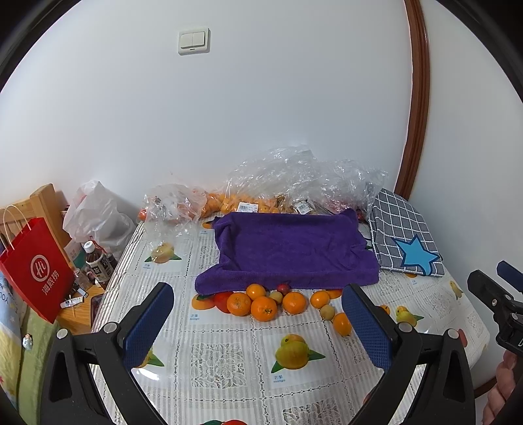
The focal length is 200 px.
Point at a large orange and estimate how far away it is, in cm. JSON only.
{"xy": [264, 309], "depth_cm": 30.0}
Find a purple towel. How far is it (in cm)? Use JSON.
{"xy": [267, 250], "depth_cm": 45.7}
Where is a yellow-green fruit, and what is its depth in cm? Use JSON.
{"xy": [293, 354], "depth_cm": 26.0}
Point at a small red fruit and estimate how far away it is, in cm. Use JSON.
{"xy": [220, 298], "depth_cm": 34.4}
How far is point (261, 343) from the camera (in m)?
0.278
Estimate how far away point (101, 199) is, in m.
0.450
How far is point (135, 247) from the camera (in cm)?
43.5
